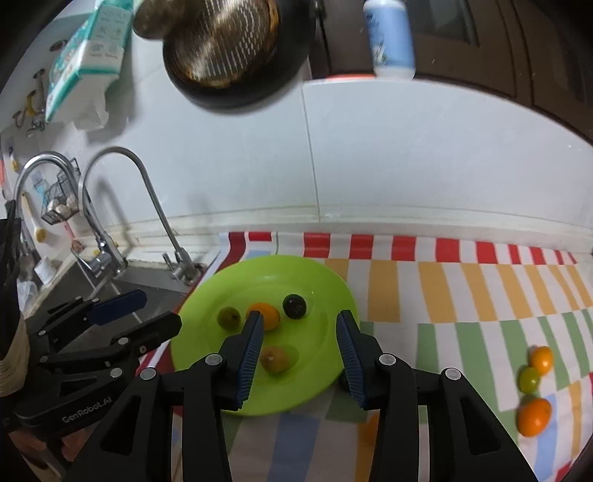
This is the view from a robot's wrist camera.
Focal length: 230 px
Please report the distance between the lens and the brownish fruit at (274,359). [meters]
0.196 meters or so.
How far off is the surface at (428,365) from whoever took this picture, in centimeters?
18.2 centimeters or so.
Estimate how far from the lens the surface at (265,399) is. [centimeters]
The camera is 17.2 centimeters from the surface at (265,399).
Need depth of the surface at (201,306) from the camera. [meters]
Maybe 0.274 meters.
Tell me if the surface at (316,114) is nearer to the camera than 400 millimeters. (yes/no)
Yes
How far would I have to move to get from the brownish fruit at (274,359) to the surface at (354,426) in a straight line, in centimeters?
9.7 centimeters
